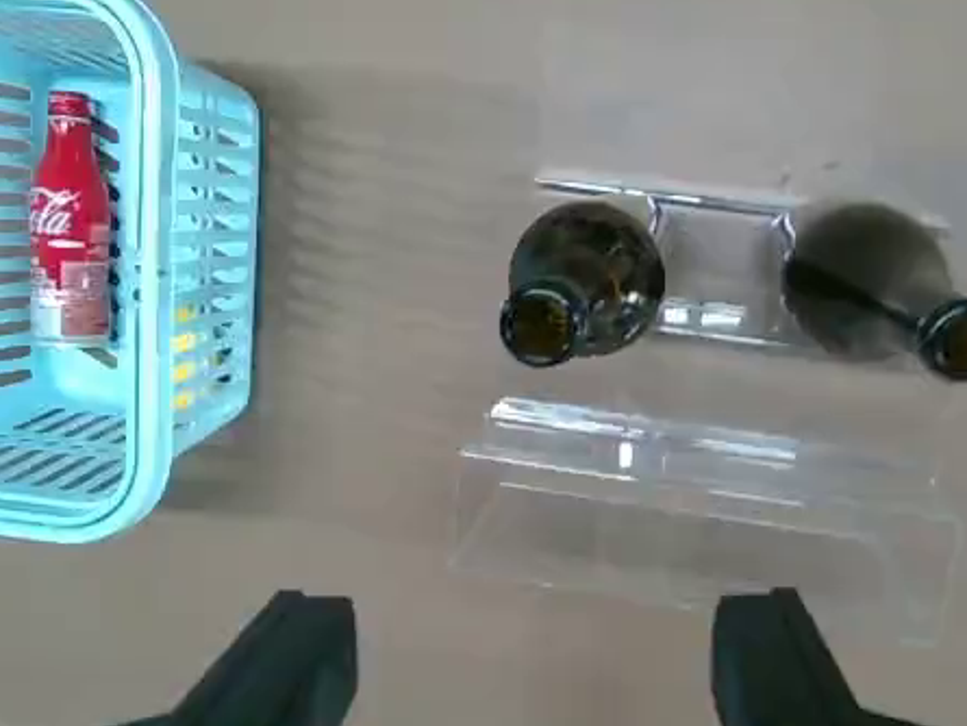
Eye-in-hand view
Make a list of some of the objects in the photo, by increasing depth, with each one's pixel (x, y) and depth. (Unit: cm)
1. dark glass bottle: [587, 279]; 32.9 cm
2. red coca-cola bottle: [70, 207]; 59.9 cm
3. clear acrylic stand: [698, 461]; 62.4 cm

